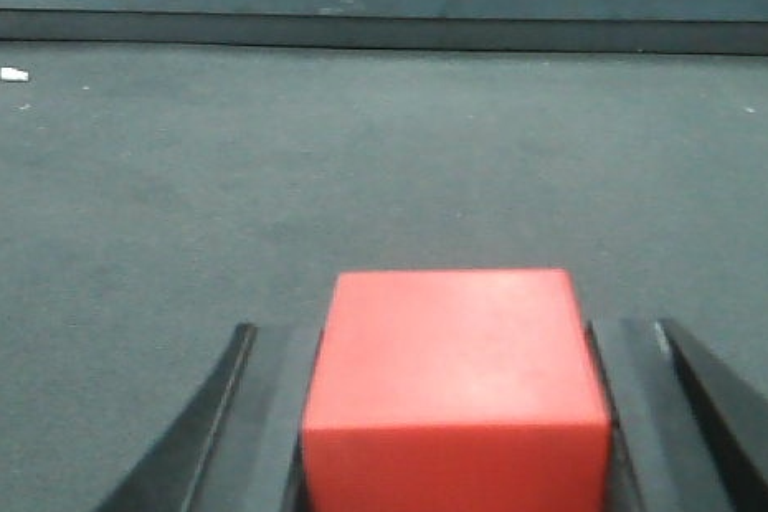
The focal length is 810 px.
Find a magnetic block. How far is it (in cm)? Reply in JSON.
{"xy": [455, 420], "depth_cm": 8.7}
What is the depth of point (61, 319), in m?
0.500
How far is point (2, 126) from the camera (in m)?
0.789
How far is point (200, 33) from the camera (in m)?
1.009
